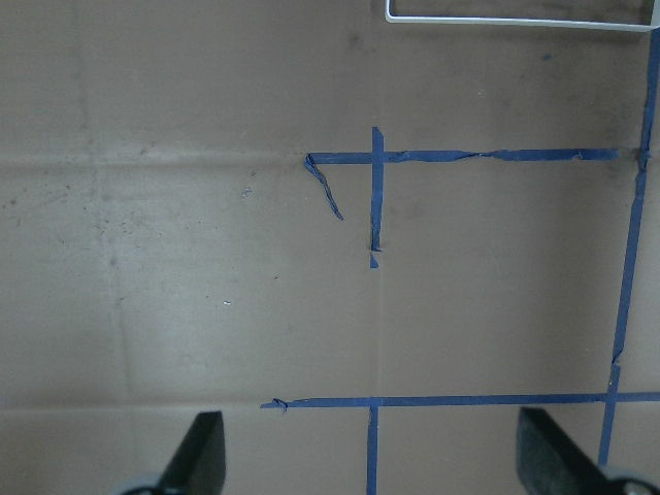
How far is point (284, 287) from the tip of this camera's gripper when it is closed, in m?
0.300

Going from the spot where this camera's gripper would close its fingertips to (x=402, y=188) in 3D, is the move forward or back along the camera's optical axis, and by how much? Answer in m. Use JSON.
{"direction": "forward", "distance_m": 0.274}

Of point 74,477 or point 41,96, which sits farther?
point 74,477

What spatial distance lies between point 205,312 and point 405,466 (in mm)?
260

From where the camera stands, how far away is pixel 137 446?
1.607ft

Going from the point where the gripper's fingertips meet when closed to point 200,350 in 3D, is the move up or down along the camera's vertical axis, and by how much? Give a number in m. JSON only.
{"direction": "down", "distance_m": 0.042}

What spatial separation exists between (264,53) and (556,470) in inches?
14.98

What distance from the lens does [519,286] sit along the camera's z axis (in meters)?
0.456

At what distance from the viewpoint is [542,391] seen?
1.578ft

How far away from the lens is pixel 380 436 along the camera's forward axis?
0.490m

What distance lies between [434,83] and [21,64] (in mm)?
354

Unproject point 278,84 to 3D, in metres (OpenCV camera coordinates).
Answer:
(-0.046, -0.141, 0.413)

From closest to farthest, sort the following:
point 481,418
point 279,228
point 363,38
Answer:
point 363,38
point 279,228
point 481,418

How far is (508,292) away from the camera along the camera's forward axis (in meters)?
0.457

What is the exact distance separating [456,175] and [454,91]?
7.3cm

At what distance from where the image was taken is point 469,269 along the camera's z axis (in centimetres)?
45.2

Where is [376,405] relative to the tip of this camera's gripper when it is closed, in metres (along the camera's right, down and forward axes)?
(0.033, 0.101, 0.321)

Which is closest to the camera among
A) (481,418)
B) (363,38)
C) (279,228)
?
(363,38)

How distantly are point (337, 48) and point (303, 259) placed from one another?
7.36 inches

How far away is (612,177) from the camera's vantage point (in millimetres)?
434

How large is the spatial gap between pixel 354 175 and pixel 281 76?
0.106m

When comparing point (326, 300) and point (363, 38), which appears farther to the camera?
point (326, 300)

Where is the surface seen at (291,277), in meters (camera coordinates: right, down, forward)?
(-0.038, 0.029, 0.452)

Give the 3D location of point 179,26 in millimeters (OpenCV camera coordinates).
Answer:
(-128, -186, 402)

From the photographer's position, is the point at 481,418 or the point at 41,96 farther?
the point at 481,418

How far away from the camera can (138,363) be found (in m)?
0.469

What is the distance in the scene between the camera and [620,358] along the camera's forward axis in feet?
1.555
